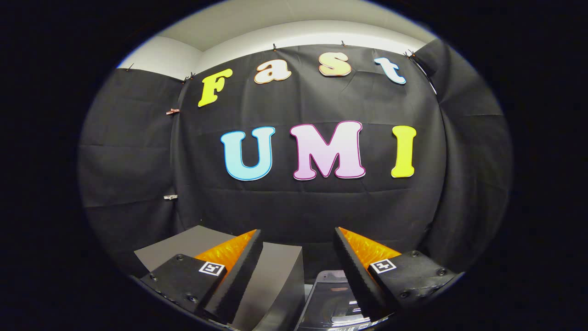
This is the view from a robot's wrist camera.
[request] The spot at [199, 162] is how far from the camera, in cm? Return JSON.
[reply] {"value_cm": 84.0}
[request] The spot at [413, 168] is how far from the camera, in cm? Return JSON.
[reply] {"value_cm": 68.0}
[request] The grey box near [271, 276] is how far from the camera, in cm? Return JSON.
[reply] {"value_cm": 22.5}
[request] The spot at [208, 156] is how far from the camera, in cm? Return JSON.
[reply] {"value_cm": 82.6}
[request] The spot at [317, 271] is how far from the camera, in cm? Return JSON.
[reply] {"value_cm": 81.2}
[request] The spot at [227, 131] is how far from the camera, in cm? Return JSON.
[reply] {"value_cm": 79.3}
